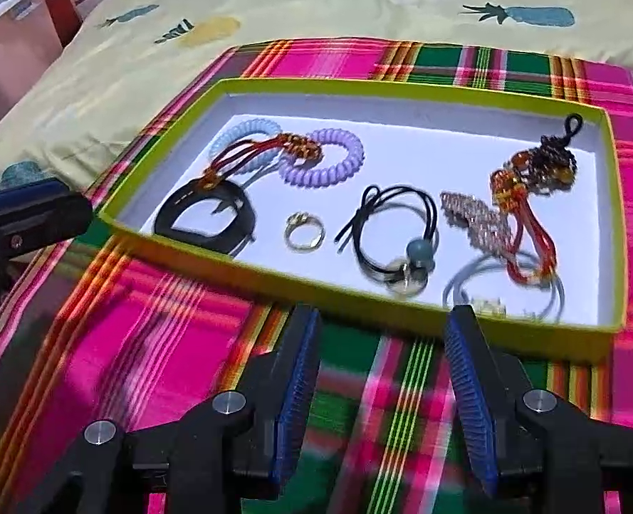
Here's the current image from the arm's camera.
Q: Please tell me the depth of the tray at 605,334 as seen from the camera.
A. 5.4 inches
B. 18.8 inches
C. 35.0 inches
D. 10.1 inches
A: A.
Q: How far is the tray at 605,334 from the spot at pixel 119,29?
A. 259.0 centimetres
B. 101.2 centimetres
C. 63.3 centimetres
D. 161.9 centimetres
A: B.
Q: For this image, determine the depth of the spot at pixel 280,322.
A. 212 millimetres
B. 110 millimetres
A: A.
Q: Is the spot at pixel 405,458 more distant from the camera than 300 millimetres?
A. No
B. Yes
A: A.
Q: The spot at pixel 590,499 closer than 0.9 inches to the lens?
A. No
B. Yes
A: A.
